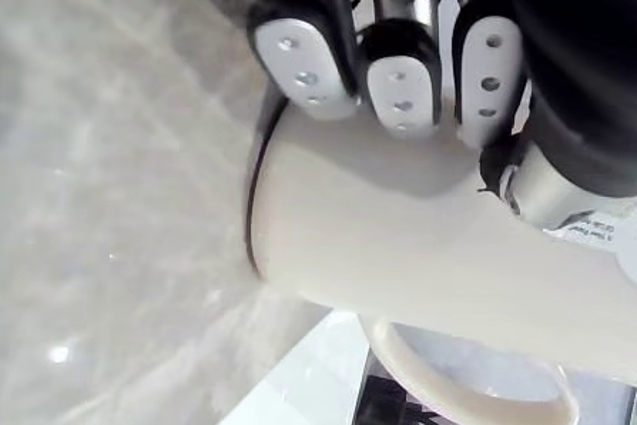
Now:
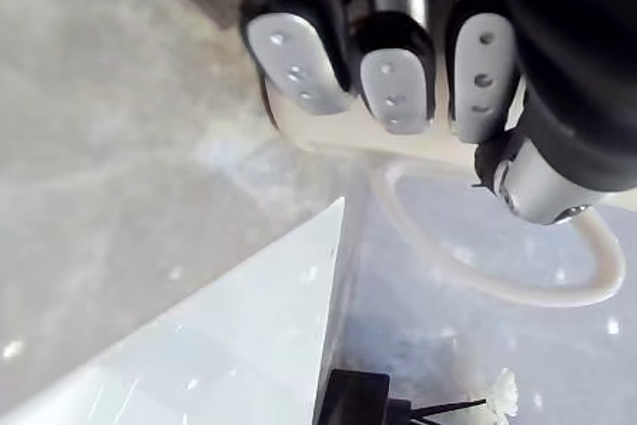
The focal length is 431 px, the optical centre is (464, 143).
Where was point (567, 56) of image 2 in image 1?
on the gripper
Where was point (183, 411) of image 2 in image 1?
[278, 378]
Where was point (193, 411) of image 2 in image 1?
[284, 379]
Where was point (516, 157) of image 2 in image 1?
on the gripper
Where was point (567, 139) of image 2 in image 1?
on the gripper
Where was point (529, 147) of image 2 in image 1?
on the gripper
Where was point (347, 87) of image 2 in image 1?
on the gripper
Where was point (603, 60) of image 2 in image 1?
on the gripper
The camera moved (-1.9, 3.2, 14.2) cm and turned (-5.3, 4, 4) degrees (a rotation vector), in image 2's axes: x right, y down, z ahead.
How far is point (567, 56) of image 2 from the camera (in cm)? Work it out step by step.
Match in image 1: it moves with the camera, so can't triangulate
Estimated depth ≈ 6.8 cm
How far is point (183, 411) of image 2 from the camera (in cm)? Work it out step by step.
Match in image 1: (278, 378)
Lens distortion: small
Without the rotation = (278, 378) rotated by (5.3, -4, -4) degrees = (266, 348)
Disparity in x = 266 − 183 = 83 px
Pixels from centre = 266 − 464 = -198 px
Depth = (focal length × move right − pixels from centre × move ahead) / disparity = (431 × (-1.9) − (-198) × 14.2) / 83 = (-818.9 − (-2811.6)) / 83 = 1992.7 / 83 = 24.0 cm
